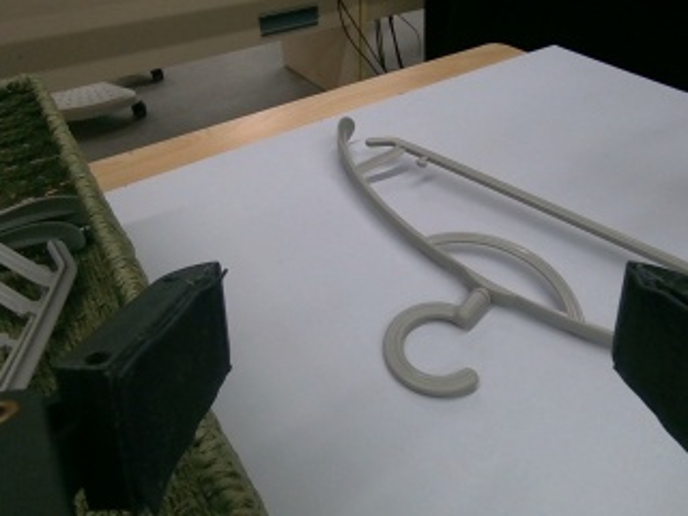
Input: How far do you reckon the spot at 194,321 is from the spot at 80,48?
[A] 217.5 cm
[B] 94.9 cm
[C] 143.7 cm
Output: [C]
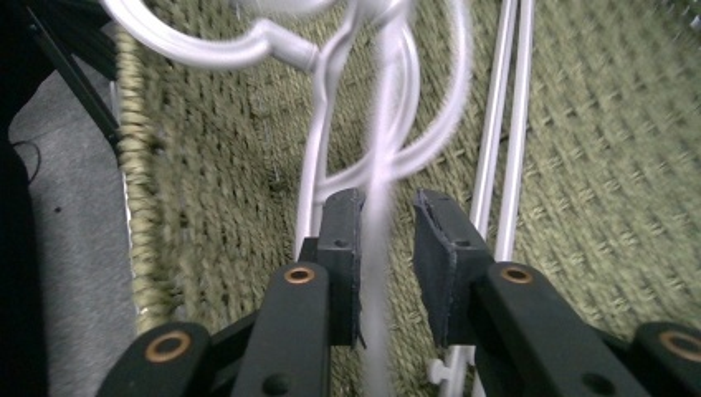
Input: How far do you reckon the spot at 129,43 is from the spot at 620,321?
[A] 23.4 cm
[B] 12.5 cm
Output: [A]
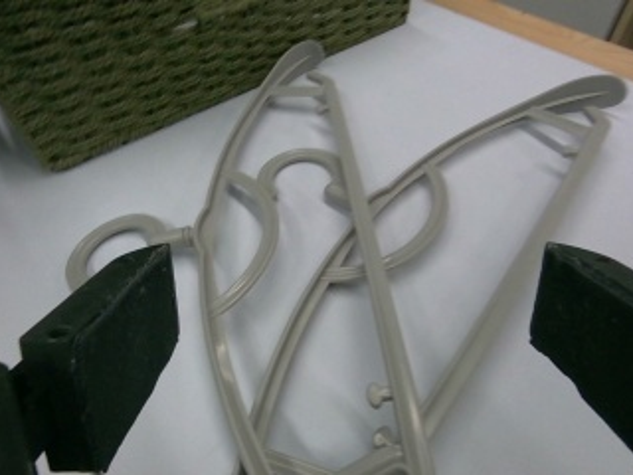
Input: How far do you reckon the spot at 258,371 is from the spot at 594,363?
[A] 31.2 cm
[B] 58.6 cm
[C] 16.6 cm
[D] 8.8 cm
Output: [C]
